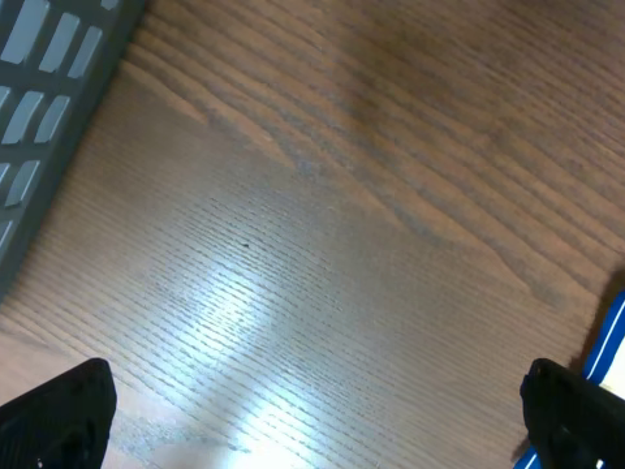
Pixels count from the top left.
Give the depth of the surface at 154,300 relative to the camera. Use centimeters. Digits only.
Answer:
27.3
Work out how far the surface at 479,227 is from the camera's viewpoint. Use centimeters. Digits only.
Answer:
25.1
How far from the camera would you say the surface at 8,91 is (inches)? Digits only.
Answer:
6.5
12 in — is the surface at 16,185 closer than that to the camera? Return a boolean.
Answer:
true
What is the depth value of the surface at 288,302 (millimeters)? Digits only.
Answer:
267
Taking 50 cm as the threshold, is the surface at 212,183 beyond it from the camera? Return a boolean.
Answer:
false
